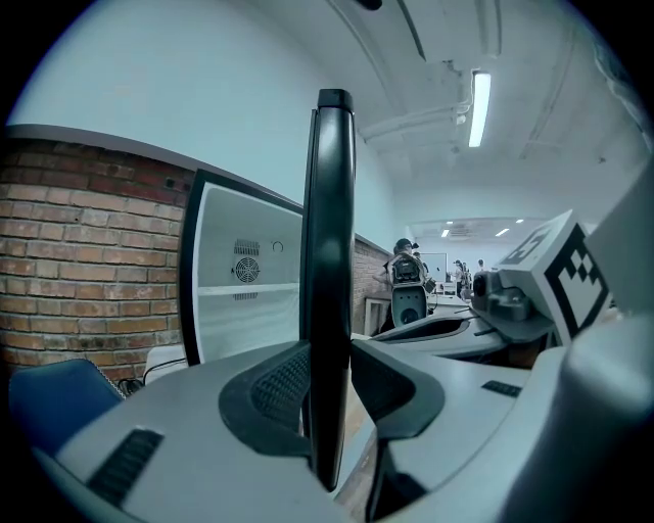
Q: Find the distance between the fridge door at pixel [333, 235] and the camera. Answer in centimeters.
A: 10.2 centimeters
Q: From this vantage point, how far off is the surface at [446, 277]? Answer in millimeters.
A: 3558 millimeters
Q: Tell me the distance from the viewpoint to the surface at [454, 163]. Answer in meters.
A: 1.989 meters
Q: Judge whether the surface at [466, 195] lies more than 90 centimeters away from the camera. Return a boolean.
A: true
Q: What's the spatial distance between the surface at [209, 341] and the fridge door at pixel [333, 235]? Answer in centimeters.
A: 51.8 centimeters
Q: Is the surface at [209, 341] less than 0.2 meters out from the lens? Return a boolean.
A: false
